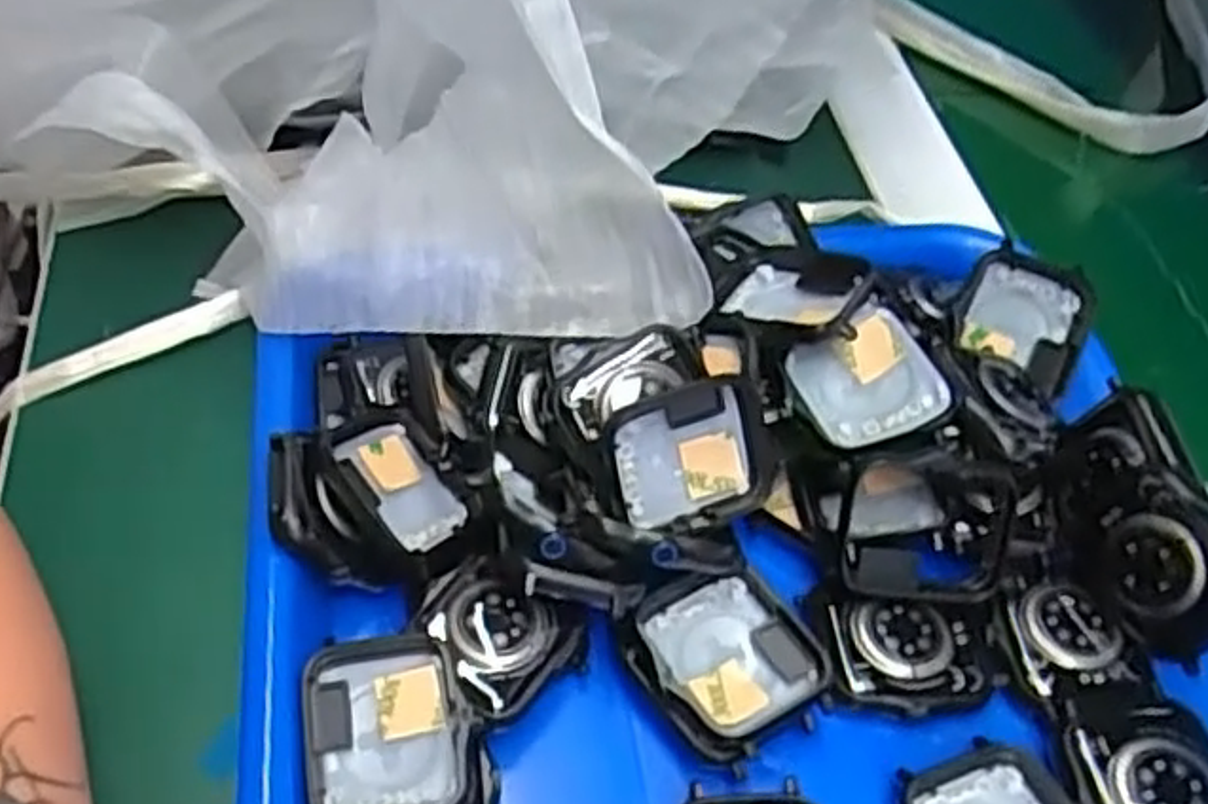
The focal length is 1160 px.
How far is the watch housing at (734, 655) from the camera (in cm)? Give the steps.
Edge pixels: (659, 588), (773, 734)
Physical size ≈ 4.6 cm
Size in the image = √((773 − 659)² + (734 − 588)²) = 185 px
Distance from the camera = focal length × physical size ÷ size in the image = 1160 × 4.6 ÷ 185 = 28.8 cm
